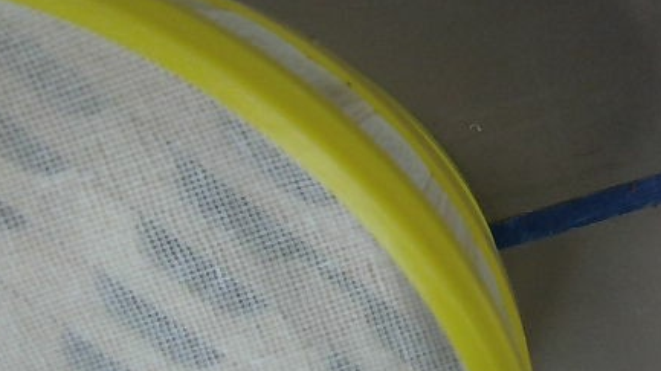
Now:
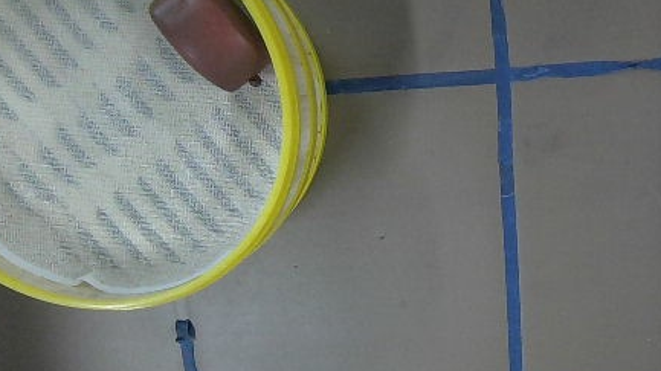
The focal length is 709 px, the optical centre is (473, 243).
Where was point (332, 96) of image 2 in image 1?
[509, 253]
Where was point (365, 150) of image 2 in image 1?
[592, 336]
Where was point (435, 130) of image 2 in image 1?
out of view
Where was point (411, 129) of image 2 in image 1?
out of view
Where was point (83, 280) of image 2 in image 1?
out of view
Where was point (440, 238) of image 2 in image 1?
out of view
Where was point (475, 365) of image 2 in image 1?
out of view
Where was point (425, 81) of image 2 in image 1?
out of view
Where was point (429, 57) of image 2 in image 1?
out of view
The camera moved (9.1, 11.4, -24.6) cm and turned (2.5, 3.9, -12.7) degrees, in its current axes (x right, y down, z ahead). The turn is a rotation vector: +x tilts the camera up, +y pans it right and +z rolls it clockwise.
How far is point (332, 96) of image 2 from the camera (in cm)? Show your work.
Same point in image 1: (509, 253)
Lens distortion: small
Corrected for the turn = (509, 253) rotated by (-2.5, -3.9, 12.7) degrees = (455, 286)
Disparity in y = 286 - 96 = 190 px
Pixels from centre = 286 - 243 = 43 px
Depth = (focal length × move down - pixels from centre × move ahead) / disparity = (709 × 11.4 - 43 × (-24.6)) / 190 = (8082.6 - (-1057.8)) / 190 = 9140.4 / 190 = 48.1 cm
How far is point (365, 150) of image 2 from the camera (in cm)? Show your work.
Same point in image 1: (592, 336)
Lens distortion: small
Corrected for the turn = (592, 336) rotated by (-2.5, -3.9, 12.7) degrees = (517, 385)
Disparity in y = 385 - 150 = 235 px
Pixels from centre = 385 - 243 = 142 px
Depth = (focal length × move down - pixels from centre × move ahead) / disparity = (709 × 11.4 - 142 × (-24.6)) / 235 = (8082.6 - (-3493.2)) / 235 = 11575.8 / 235 = 49.3 cm
